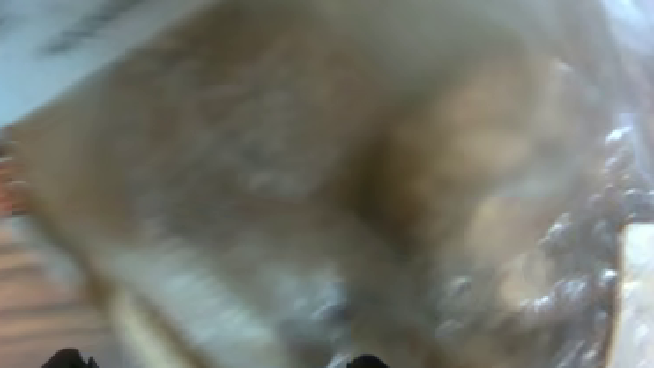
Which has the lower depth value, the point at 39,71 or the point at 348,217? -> The point at 39,71.
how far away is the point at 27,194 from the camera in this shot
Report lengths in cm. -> 10.5 centimeters.
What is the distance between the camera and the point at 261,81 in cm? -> 10.6 centimeters.
